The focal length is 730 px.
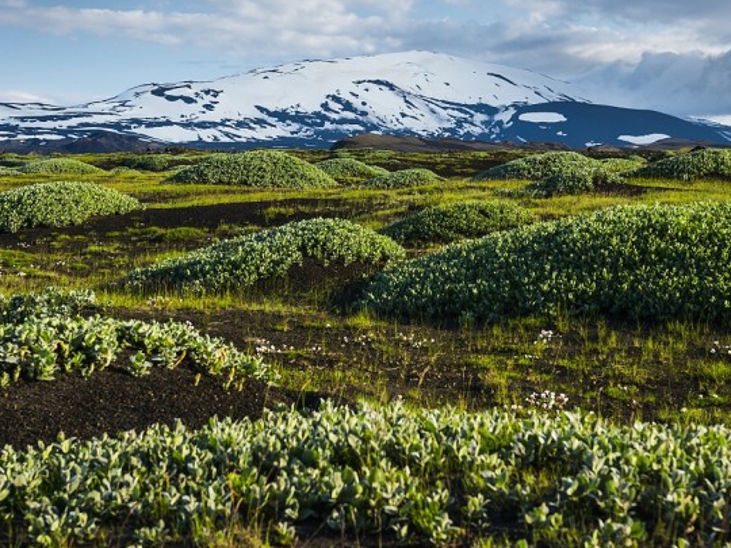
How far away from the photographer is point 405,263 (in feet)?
63.4

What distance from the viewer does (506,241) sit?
17816 millimetres

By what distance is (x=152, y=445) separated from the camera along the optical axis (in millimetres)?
6555

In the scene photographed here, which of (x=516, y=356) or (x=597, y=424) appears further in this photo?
(x=516, y=356)

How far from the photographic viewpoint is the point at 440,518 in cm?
517

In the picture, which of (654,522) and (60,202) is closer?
(654,522)

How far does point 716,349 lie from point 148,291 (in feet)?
42.8

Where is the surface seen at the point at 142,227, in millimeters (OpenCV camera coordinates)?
(-9564, -1977, 30797)

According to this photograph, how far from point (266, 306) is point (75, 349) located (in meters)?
7.02

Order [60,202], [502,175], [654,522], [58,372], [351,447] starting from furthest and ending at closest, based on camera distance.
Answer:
[502,175], [60,202], [58,372], [351,447], [654,522]

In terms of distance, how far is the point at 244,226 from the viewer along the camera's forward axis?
30.5 metres

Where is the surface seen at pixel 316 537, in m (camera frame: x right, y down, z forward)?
(-0.37, 1.97, 5.46)

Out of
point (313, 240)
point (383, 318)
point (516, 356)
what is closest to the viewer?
point (516, 356)

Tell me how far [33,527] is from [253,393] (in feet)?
15.9

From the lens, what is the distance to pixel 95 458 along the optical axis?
6192 millimetres

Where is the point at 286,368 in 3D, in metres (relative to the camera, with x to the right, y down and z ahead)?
(-1.29, 1.53, 11.75)

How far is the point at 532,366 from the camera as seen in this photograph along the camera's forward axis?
39.9 feet

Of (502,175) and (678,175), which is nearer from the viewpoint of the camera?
(678,175)

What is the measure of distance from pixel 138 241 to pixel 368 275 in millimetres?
13104

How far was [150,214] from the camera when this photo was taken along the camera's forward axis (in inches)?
1327

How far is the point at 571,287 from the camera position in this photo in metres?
15.2

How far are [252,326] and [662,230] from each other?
940 cm

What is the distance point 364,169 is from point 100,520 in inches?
2755
